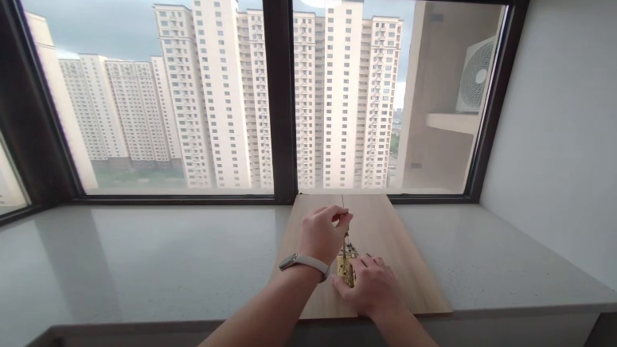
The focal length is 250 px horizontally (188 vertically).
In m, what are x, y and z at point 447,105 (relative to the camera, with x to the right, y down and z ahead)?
(0.952, -0.612, 1.539)

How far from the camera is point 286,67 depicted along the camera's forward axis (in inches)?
29.42

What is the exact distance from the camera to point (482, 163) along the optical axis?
846 mm

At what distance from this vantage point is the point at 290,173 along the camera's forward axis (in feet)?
2.955

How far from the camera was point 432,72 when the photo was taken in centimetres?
145.4

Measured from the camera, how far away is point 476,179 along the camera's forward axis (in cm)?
87.4

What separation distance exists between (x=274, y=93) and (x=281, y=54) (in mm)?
149

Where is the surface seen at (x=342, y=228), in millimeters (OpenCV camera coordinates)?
(64, 130, 450)

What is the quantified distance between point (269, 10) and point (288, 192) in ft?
2.439

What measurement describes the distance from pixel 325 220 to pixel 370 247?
10.20 inches

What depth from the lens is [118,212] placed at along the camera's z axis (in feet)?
3.740

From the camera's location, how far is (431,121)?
5.357ft

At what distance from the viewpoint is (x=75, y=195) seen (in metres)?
1.084

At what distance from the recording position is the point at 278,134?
0.852 m

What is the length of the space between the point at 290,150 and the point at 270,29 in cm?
47.9

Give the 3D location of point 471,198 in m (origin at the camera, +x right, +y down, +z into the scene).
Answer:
(0.655, 0.139, 0.921)
